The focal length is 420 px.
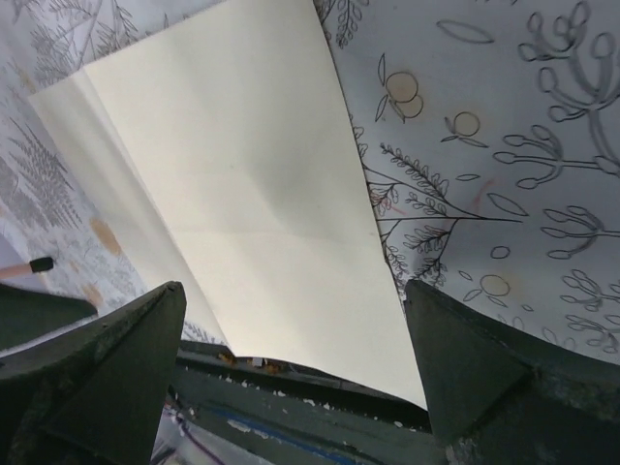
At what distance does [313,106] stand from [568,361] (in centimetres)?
10.2

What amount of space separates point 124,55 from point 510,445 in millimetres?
202

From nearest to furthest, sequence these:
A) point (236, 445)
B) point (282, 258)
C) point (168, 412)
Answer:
point (282, 258)
point (236, 445)
point (168, 412)

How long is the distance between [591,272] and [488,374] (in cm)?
5.3

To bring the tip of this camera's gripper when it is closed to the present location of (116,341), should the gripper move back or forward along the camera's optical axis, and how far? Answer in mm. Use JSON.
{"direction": "back", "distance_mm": 57}

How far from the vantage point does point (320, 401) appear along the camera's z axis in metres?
0.272

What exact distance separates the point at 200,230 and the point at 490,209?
163 millimetres

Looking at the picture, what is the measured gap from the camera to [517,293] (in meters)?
0.133

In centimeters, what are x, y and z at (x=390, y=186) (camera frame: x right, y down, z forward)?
(2.7, -1.5, 14.0)

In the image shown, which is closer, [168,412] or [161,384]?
[161,384]

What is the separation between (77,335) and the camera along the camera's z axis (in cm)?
9.2

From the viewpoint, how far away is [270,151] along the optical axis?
0.165m

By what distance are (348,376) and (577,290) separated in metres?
0.135

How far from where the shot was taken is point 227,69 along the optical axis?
0.154 meters

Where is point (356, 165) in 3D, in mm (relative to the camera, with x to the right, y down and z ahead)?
(15, -23, 143)

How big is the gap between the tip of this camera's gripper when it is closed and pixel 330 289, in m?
0.047

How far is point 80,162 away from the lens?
0.290 metres

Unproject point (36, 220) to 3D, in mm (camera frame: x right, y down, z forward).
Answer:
(-316, -14, 470)

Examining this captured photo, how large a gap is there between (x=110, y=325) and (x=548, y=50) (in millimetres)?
116

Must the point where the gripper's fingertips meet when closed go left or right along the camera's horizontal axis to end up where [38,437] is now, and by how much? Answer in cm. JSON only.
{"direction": "left", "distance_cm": 3.7}

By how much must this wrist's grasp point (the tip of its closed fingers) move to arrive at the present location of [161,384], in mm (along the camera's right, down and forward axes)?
(-38, 25, -28)

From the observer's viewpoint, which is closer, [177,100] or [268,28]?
[268,28]

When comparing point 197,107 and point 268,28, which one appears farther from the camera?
point 197,107

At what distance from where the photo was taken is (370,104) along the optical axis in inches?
4.98

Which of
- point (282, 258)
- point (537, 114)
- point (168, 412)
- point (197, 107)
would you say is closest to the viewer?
point (537, 114)

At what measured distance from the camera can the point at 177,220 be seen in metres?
0.247

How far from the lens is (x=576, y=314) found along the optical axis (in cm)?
12.5
